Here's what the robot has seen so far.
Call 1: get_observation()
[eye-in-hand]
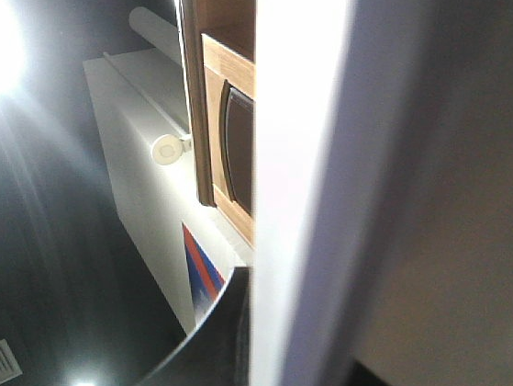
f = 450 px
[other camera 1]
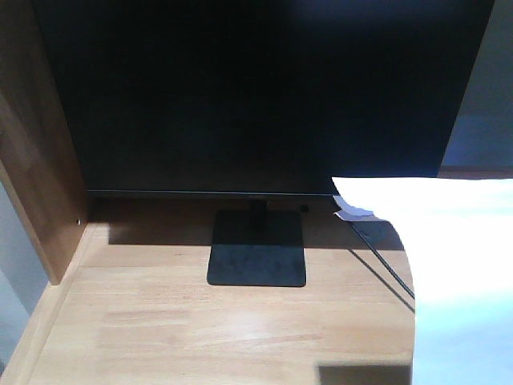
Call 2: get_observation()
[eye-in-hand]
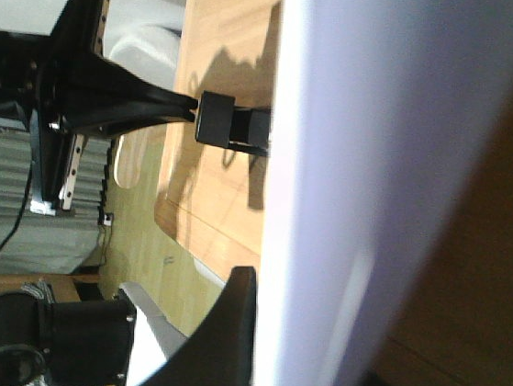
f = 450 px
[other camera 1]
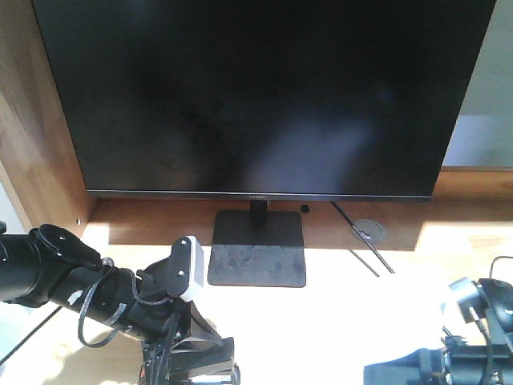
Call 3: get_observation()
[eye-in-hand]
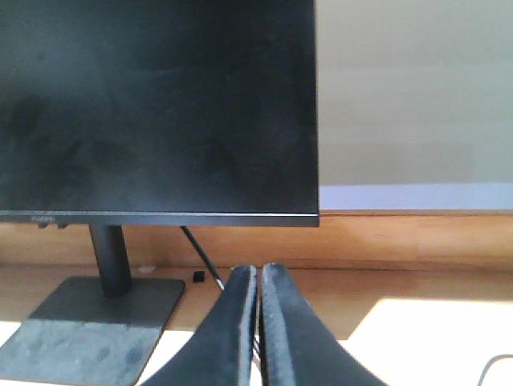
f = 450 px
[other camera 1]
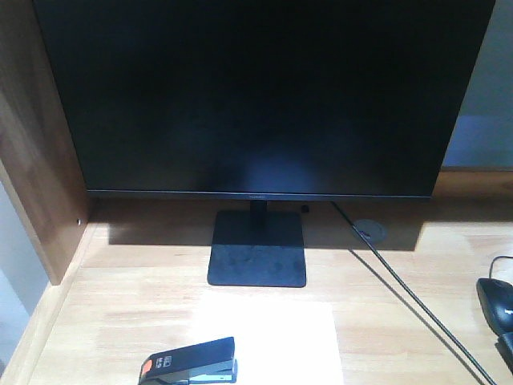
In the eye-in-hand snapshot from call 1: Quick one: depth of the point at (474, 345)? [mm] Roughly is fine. 273 millimetres.
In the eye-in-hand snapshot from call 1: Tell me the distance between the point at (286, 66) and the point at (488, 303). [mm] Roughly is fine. 268 millimetres.
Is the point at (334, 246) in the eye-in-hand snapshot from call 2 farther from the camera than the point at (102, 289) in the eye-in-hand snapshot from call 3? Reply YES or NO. NO.
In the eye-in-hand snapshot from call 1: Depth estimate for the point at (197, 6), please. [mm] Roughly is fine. 792 millimetres.
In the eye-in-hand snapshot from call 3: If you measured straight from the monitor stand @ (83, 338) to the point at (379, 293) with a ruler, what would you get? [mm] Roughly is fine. 358 millimetres.
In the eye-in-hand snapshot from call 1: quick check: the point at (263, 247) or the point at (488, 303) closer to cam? The point at (263, 247).
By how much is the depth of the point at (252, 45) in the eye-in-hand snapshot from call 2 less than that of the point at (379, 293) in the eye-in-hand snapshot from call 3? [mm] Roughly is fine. 164 millimetres.
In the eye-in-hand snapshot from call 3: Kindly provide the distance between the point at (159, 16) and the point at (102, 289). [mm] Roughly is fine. 375 millimetres.
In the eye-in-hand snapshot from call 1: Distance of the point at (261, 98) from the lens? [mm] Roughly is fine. 67 millimetres.
